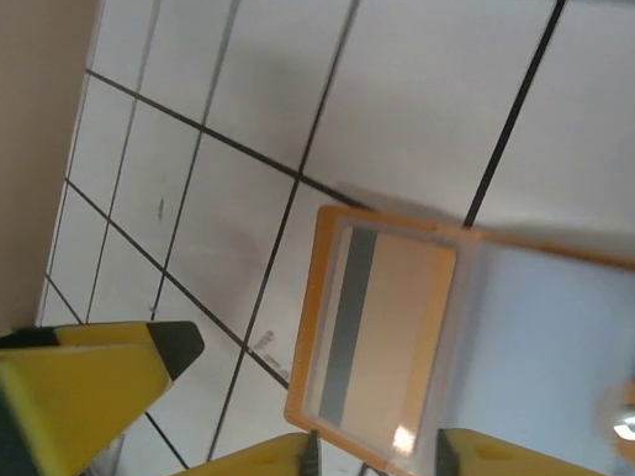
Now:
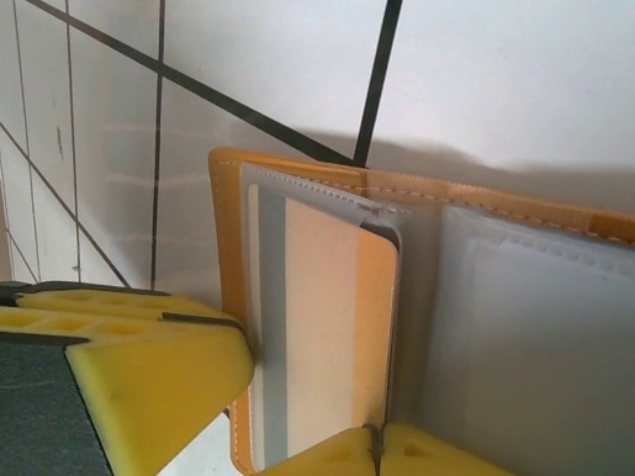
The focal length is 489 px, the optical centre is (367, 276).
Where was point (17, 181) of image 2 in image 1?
[81, 235]
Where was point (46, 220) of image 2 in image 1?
[117, 269]
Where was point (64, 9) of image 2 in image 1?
[200, 121]
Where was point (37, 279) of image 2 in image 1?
[82, 319]
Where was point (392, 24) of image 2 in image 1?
[485, 184]
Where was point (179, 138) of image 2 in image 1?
[307, 222]
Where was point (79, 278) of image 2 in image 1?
[152, 317]
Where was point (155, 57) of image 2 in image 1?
[296, 168]
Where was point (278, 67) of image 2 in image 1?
[404, 192]
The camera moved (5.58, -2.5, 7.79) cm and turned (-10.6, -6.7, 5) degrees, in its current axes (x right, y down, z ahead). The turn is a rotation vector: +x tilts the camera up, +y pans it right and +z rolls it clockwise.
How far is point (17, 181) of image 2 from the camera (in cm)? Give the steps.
In image 1: (81, 235)
Lens distortion: small
Without the rotation = (81, 235) rotated by (10.6, 6.7, -5) degrees = (140, 169)
Disparity in x = 140 - 17 = 123 px
Pixels from centre = 140 - 367 = -227 px
Depth = (focal length * move right - pixels from centre * move ahead) / disparity = (489 * 5.58 - (-227) * 7.79) / 123 = (2728.62 - (-1768.33)) / 123 = 4496.95 / 123 = 36.6 cm
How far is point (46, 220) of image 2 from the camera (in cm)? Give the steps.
In image 1: (117, 269)
Lens distortion: small
Without the rotation = (117, 269) rotated by (10.6, 6.7, -5) degrees = (179, 199)
Disparity in x = 179 - 46 = 133 px
Pixels from centre = 179 - 367 = -188 px
Depth = (focal length * move right - pixels from centre * move ahead) / disparity = (489 * 5.58 - (-188) * 7.79) / 133 = (2728.62 - (-1464.52)) / 133 = 4193.14 / 133 = 31.5 cm
